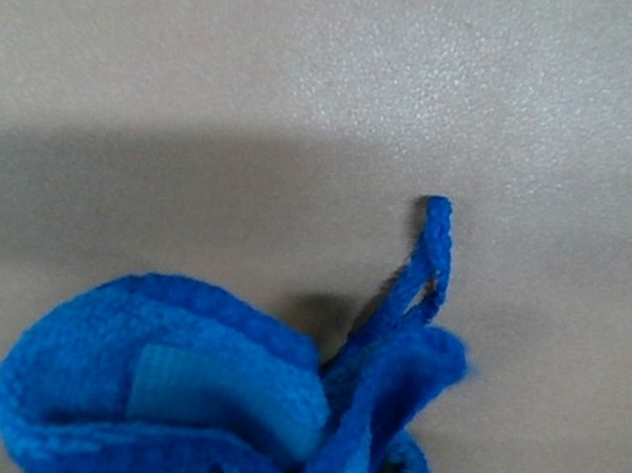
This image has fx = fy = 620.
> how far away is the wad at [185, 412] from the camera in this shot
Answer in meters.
About 0.096 meters
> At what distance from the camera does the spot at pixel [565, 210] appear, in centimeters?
About 14.5 centimeters
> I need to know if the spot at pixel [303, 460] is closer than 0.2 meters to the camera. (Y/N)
Y
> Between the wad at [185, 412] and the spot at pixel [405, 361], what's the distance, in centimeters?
About 4.9 centimeters
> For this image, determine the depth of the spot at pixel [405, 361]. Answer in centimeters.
About 12.7 centimeters
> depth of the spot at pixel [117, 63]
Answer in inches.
About 5.4 inches
